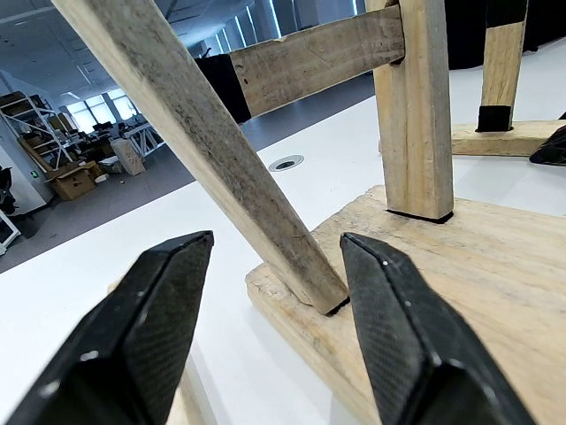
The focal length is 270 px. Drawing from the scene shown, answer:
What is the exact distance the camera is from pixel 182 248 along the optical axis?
3.13 inches

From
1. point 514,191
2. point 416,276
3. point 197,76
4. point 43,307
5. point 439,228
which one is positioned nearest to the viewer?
point 416,276

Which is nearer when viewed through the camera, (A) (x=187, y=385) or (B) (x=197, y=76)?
(B) (x=197, y=76)

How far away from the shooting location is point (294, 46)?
4.53 inches

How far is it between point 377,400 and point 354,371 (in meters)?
0.044

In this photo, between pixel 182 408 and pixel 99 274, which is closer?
pixel 182 408

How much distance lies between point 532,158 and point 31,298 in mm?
520

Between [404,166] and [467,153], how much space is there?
6.32 inches

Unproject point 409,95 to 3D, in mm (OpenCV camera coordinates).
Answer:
(71, -73, 150)

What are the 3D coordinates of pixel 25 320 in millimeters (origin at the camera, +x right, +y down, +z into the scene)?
(-256, 94, 265)

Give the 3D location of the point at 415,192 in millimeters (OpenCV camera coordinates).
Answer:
(83, -21, 168)

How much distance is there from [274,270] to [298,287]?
0.015 m

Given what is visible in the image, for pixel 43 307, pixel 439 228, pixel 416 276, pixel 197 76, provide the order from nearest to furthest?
pixel 416 276, pixel 197 76, pixel 439 228, pixel 43 307

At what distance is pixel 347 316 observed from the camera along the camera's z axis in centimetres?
12.9

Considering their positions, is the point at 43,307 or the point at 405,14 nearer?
the point at 405,14

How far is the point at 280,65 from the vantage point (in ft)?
0.371

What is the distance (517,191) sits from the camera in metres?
0.206

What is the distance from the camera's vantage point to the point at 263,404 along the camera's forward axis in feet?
0.438

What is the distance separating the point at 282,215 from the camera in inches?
4.29

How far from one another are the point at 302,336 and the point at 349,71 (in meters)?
0.131

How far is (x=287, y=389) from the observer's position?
136 millimetres

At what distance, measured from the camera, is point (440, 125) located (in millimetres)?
150

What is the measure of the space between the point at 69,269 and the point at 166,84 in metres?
0.351
